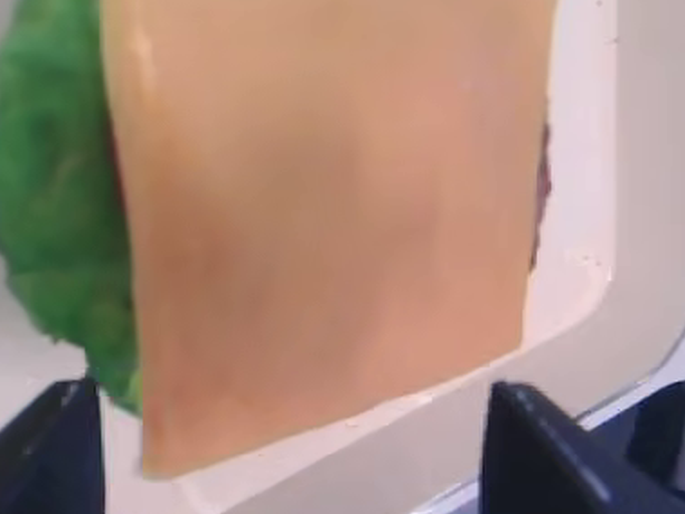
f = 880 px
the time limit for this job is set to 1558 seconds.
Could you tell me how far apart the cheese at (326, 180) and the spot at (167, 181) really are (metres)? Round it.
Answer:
0.03 m
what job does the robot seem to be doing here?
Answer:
assembling a burger or sandwich
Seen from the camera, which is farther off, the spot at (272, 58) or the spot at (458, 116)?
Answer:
the spot at (458, 116)
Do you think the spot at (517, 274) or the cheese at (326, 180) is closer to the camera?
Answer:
the cheese at (326, 180)
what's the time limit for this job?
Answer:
1558 seconds
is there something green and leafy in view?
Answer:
yes, on the left
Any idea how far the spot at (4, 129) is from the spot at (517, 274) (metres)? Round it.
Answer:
0.11 m
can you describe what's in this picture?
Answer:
a blurry close-up of a square orange slice that looks like cheese, with green leafy lettuce beside it, on a pale tray with dark gripper fingers at the bottom.
